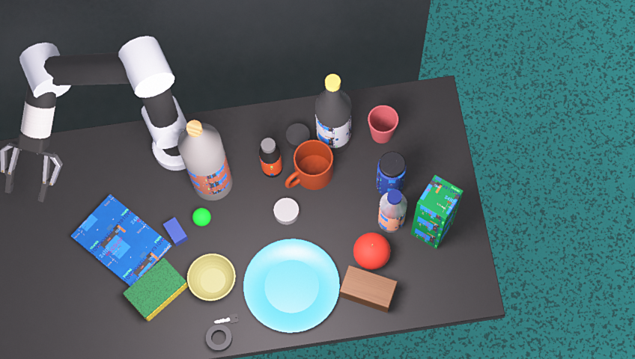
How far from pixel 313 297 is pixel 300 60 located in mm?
845

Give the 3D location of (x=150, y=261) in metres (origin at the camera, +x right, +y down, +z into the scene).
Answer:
(-0.361, 0.177, 2.201)

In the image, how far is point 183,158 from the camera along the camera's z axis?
205.7 centimetres

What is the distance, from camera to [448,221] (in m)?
2.108

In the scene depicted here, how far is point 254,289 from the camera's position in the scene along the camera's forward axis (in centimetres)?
218.0

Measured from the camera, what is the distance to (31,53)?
203.8cm

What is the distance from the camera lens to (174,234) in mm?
2215

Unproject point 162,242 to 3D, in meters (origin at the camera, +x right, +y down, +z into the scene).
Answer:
(-0.336, 0.137, 2.215)

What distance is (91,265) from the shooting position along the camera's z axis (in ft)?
7.277

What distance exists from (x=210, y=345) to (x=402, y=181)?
1.752ft

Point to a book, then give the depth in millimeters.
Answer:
[120,241], 2218 millimeters

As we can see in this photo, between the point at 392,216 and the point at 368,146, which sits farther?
the point at 368,146

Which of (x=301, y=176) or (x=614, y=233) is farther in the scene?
(x=614, y=233)

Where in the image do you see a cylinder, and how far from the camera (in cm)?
(297,135), 228.0 cm

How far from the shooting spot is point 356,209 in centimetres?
224.9

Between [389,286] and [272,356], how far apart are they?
0.975m

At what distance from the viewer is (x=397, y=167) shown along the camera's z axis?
2136mm

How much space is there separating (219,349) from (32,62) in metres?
0.699

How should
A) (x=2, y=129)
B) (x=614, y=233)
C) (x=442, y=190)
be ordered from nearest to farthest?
(x=442, y=190) < (x=2, y=129) < (x=614, y=233)
